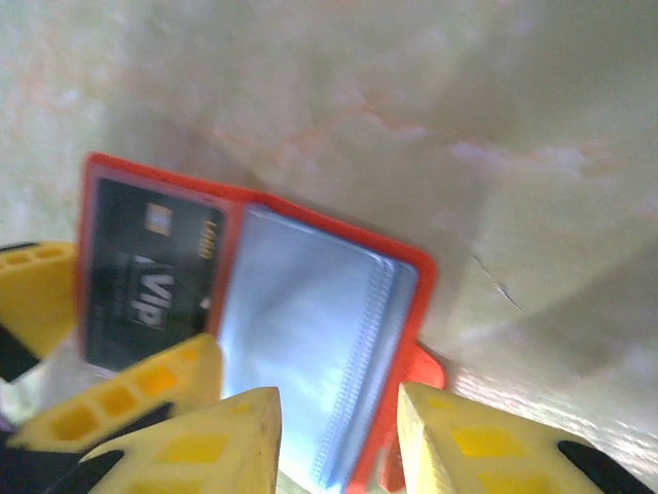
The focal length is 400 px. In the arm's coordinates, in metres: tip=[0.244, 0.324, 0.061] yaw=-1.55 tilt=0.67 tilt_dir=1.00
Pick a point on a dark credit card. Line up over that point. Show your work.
Dark credit card: at (156, 241)
Going straight down, the gripper lands at: (415, 348)
Offset right in the image ≈ -0.096 m
Offset up in the image ≈ 0.036 m
Image right, in the arm's axes = (cos(yaw), sin(yaw)) = (cos(-1.55), sin(-1.55)) = (0.021, -1.000)
Image up, in the arm's axes = (-sin(yaw), cos(yaw)) = (1.000, 0.021)
Move = offset right × image right + offset up × image up = -0.096 × (0.021, -1.000) + 0.036 × (1.000, 0.021) = (0.034, 0.097) m
Target = tip + move = (0.244, 0.324) + (0.034, 0.097) = (0.278, 0.421) m
Length of the move = √(0.034² + 0.097²) = 0.103 m
Lined up before moving (within 0.02 m)? 0.103 ≥ 0.02, so no
